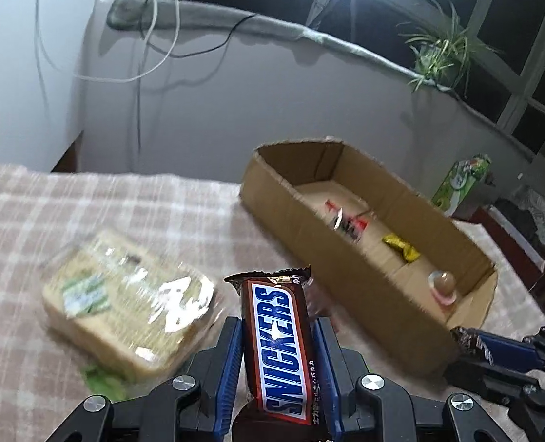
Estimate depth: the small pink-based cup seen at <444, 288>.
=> 276mm.
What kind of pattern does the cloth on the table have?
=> A pale checked pattern
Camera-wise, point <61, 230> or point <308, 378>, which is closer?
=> Point <308, 378>.
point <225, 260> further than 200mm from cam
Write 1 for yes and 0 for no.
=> 1
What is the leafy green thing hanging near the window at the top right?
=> It is a potted plant with long, thin leaves.
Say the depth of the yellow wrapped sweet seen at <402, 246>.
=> 318mm.
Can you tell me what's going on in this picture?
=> A gripper holds a chocolate bar over a cloth-covered surface, with a bag of bread on the left and an open cardboard box of small items on the right.
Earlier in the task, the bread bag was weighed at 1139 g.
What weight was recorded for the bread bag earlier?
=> The bread bag was recorded at 1139 g.
